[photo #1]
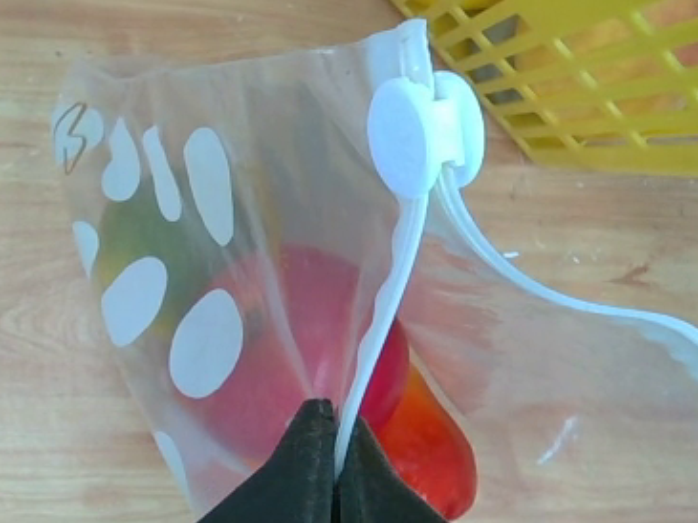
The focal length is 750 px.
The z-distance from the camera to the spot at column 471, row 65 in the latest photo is 14.3 in.
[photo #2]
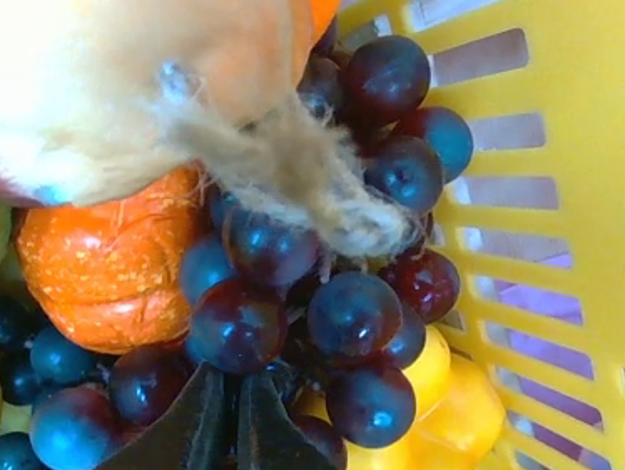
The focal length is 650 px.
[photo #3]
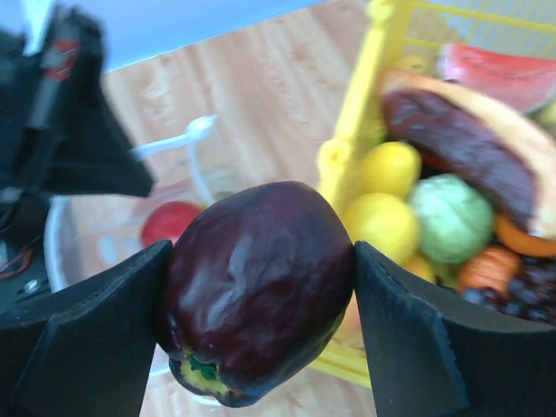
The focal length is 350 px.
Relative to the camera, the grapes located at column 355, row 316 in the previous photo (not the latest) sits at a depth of 5.2 in.
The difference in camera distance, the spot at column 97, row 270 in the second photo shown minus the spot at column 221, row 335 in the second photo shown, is 0.9 in.
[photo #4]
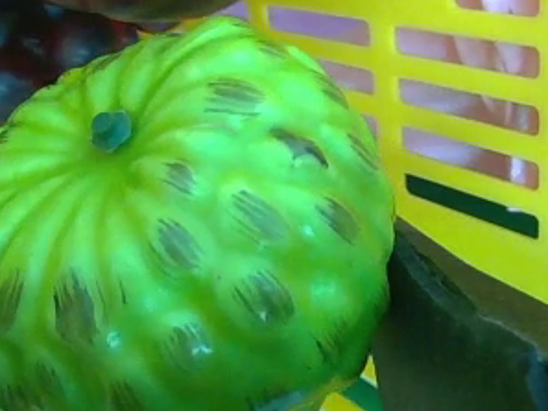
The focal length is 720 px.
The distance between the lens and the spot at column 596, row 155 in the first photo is 13.2 in.
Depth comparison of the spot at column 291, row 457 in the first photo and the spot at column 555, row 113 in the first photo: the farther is the spot at column 555, row 113 in the first photo.
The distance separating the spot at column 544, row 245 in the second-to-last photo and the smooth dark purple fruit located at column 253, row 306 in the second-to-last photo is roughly 13.7 in.
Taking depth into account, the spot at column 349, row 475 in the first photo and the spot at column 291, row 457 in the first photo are 0.4 in apart.
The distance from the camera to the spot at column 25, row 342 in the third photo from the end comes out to 7.8 in.
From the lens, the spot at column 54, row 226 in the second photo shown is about 5.8 in away.
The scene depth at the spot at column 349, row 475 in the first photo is 4.1 in.
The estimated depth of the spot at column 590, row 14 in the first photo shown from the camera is 9.8 in.
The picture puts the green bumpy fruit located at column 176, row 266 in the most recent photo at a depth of 3.8 in.
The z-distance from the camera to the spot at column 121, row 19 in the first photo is 14.1 in.
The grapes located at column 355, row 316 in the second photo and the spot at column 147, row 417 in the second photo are 2.2 in apart.
